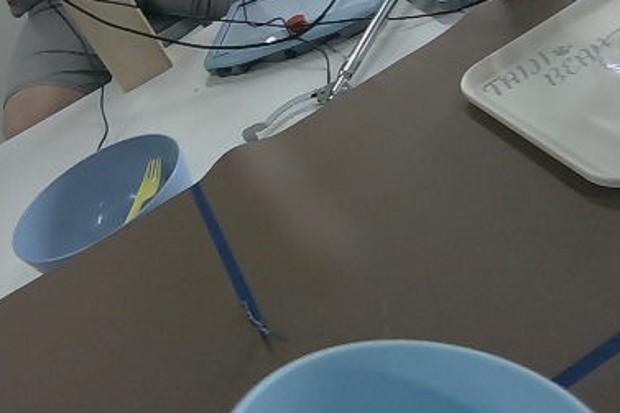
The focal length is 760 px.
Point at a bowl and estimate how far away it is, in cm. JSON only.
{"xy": [81, 208], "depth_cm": 86.1}
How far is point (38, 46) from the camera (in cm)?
145.9
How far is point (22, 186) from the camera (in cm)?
113.5
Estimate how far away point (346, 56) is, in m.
1.044
